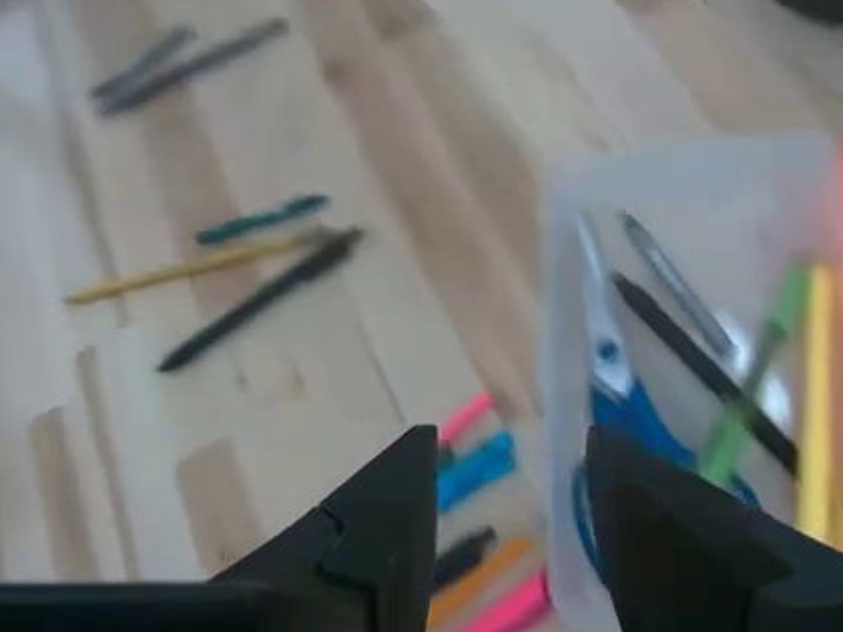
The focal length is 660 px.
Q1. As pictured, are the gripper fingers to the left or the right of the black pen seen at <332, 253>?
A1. right

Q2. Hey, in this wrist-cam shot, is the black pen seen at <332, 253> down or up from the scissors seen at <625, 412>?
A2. up

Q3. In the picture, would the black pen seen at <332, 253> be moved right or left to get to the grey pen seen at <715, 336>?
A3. right

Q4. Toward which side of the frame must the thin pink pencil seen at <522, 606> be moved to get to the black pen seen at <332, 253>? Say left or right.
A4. left

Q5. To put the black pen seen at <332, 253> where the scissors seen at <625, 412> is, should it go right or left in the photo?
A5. right

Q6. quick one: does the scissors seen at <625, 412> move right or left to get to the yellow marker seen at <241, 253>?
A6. left

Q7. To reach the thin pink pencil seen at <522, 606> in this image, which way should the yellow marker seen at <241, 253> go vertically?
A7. down

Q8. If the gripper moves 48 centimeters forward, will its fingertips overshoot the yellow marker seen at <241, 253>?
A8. yes

